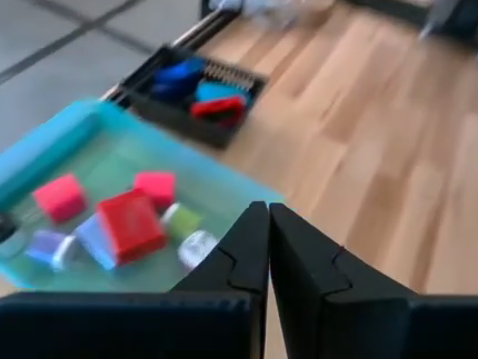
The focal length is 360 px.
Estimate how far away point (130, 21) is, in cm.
225.5
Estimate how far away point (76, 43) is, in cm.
206.6
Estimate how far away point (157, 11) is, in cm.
235.9
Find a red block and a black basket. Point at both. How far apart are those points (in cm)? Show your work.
Red block: at (126, 210), depth ≈ 33.7 cm
Black basket: at (168, 115), depth ≈ 42.8 cm
Gap in the image plane ≈ 10.4 cm
Depth gap = 42.8 − 33.7 = 9.1 cm
Distance = √(gap in the image plane² + depth gap²) = √(10.4² + 9.1²) = 13.8 cm
